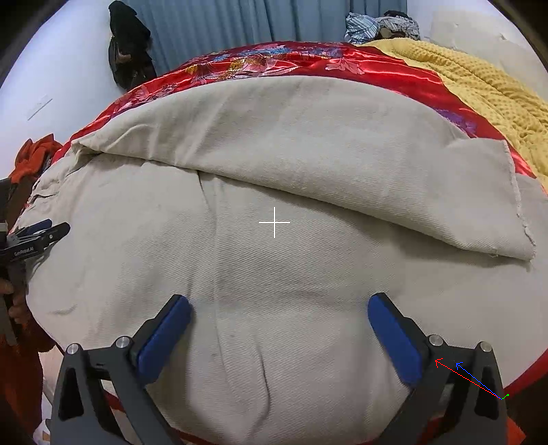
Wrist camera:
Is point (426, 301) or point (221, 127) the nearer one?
Point (426, 301) is the nearer one.

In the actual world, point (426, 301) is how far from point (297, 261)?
I'd say 2.9 inches.

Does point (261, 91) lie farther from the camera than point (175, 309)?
Yep

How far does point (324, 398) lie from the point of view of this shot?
The camera is 2.7 inches from point (324, 398).

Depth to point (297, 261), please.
It's 4.2 inches away.

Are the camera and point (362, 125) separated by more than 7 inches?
Nope

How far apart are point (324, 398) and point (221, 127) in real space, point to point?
7.0 inches

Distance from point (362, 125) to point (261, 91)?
They're about 3.1 inches apart.

